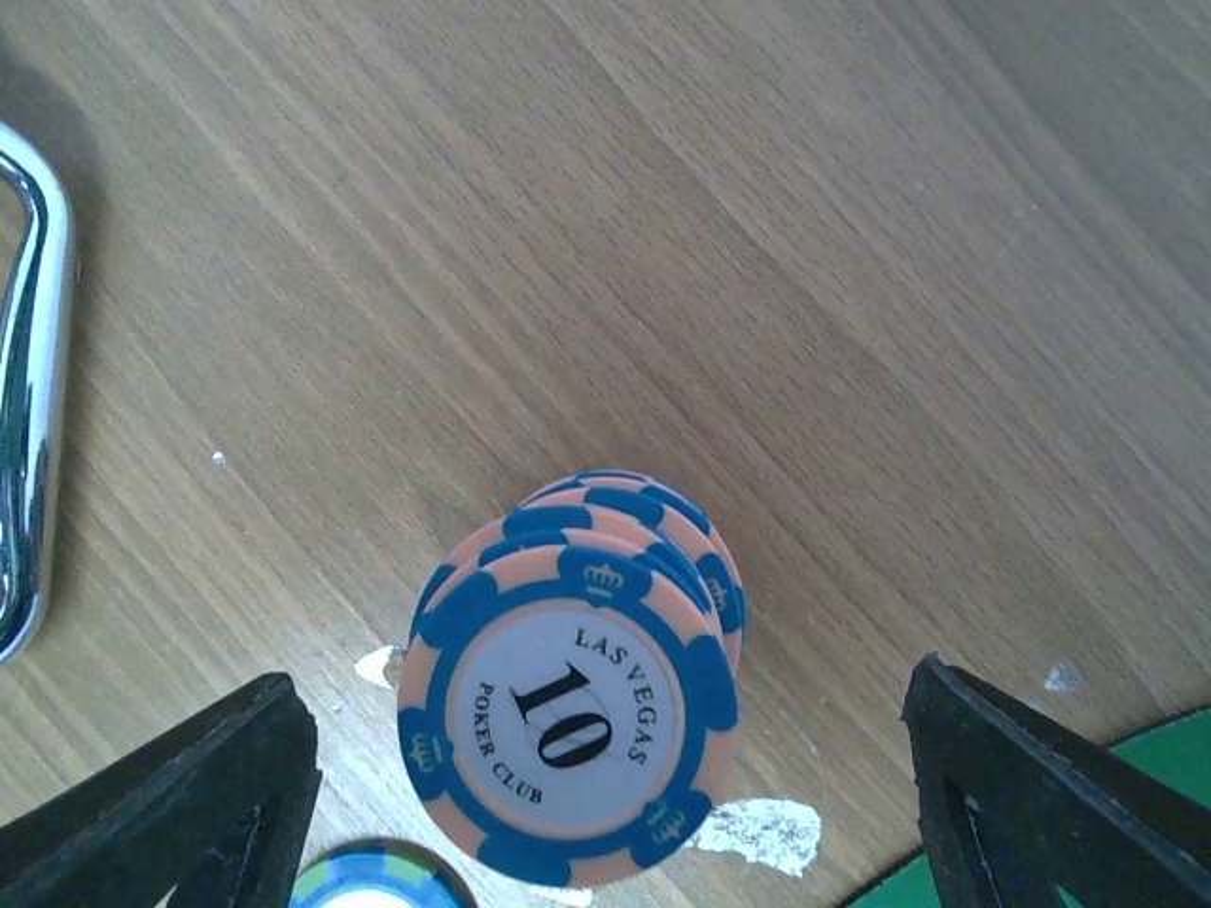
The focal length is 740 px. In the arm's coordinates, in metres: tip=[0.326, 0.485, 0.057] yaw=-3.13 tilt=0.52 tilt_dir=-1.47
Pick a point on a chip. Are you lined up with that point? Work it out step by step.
Chip: pixel (570, 710)
Where the gripper would land: (612, 711)
Error right in the image ≈ -0.004 m
Error up in the image ≈ 0.003 m
Image right, in the arm's axes = (cos(yaw), sin(yaw)) = (cos(-3.13), sin(-3.13)) = (-1.000, -0.012)
Image up, in the arm's axes = (-sin(yaw), cos(yaw)) = (0.012, -1.000)
Move = error right × image right + error up × image up = -0.004 × (-1.000, -0.012) + 0.003 × (0.012, -1.000) = (0.004, -0.003) m
New position = tip + move = (0.326, 0.485) + (0.004, -0.003) = (0.330, 0.482) m
Length of the move = √(0.004² + (-0.003)²) = 0.005 m
Lined up (within 0.02 m)? 0.005 < 0.02, so yes
